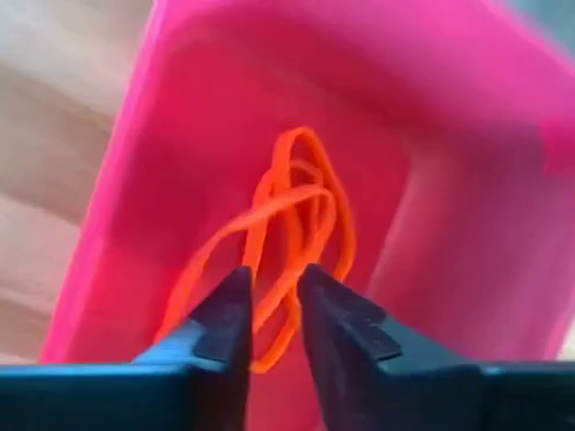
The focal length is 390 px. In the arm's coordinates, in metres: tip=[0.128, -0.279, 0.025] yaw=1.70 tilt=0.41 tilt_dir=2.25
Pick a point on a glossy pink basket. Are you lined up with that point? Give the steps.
Glossy pink basket: pixel (467, 129)
Where the gripper would land: (253, 262)
Error right in the image ≈ 0.067 m
Error up in the image ≈ 0.044 m
Image right, in the arm's axes = (cos(yaw), sin(yaw)) = (cos(1.70), sin(1.70)) = (-0.129, 0.992)
Image up, in the arm's axes = (-sin(yaw), cos(yaw)) = (-0.992, -0.129)
Move = error right × image right + error up × image up = 0.067 × (-0.129, 0.992) + 0.044 × (-0.992, -0.129) = (-0.052, 0.061) m
Goal = tip + move = (0.128, -0.279) + (-0.052, 0.061) = (0.076, -0.218) m
Distance to move = √((-0.052)² + 0.061²) = 0.080 m
Lined up (within 0.02 m)? 0.080 ≥ 0.02, so no
